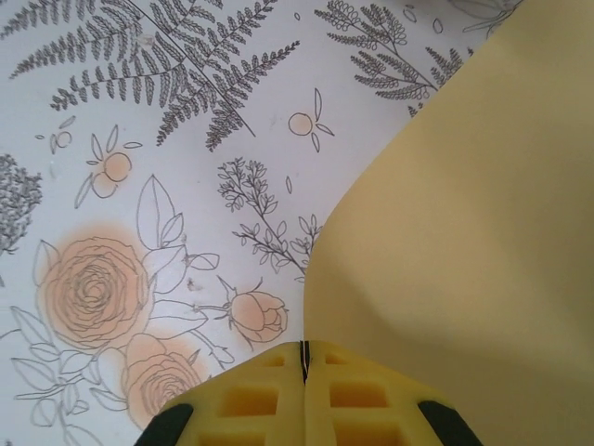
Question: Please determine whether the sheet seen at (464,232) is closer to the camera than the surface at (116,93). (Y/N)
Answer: Y.

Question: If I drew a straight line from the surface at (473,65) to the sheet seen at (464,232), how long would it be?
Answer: 56 millimeters.

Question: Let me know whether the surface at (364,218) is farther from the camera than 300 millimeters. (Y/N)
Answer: N.

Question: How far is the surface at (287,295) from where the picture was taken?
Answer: 117 millimeters.

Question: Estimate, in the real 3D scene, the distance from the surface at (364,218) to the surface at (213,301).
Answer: 56 millimeters.

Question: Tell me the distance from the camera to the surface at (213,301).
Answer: 119 millimeters.

